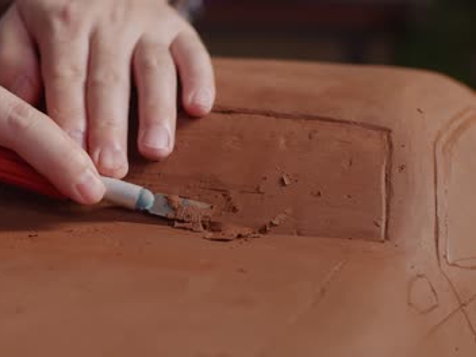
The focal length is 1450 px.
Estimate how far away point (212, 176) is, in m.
0.721
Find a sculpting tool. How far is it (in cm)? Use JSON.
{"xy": [39, 184], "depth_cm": 71.8}
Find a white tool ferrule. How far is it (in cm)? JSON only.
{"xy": [127, 195], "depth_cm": 70.9}
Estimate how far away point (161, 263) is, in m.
0.650
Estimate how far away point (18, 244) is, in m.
0.678
